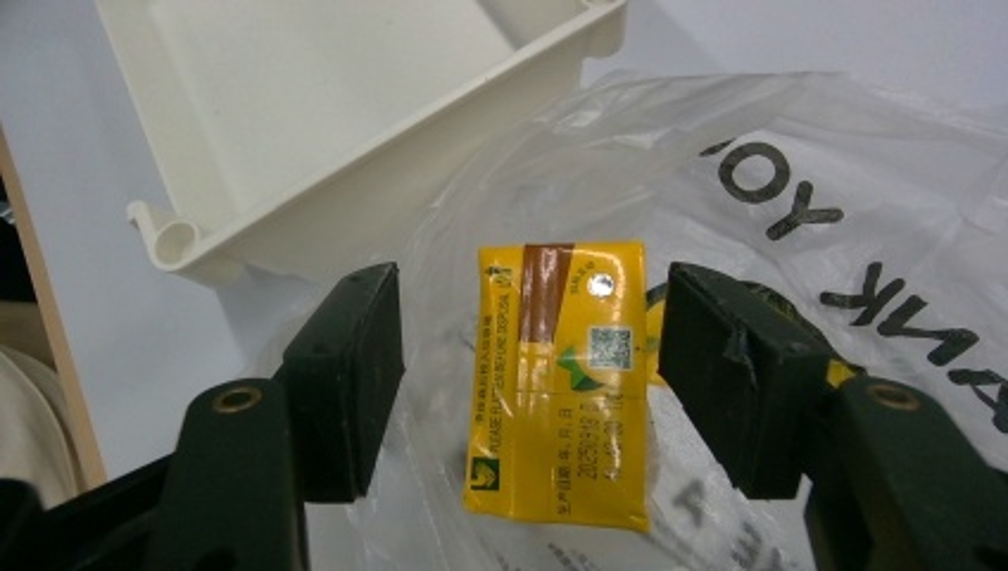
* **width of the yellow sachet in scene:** 3.9 centimetres
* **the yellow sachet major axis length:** 6.2 centimetres
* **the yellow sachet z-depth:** 11.5 centimetres
